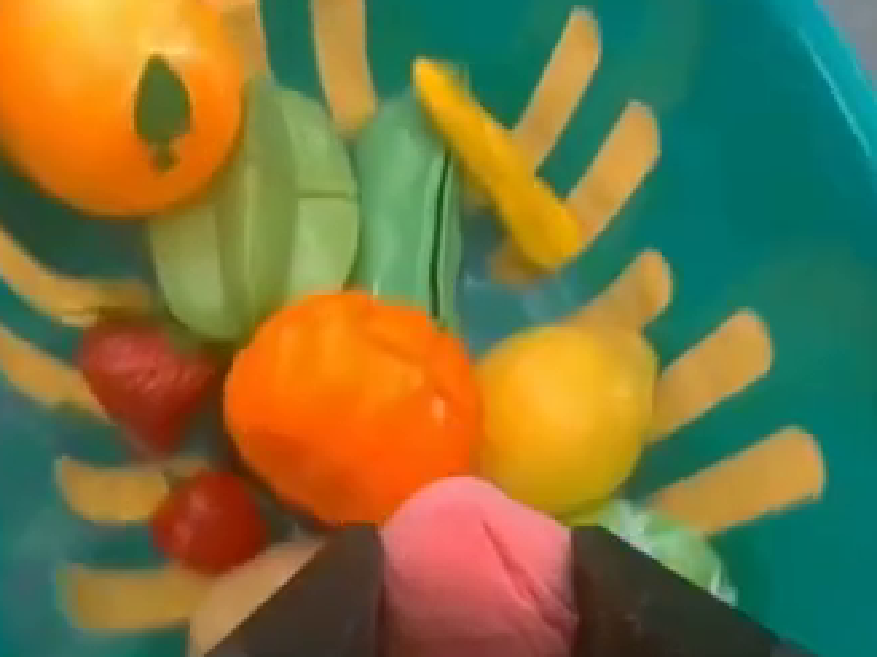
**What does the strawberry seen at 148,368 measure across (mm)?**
The span of the strawberry seen at 148,368 from edge to edge is 30mm.

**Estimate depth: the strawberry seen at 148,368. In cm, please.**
From the lens, the strawberry seen at 148,368 is about 20.2cm away.

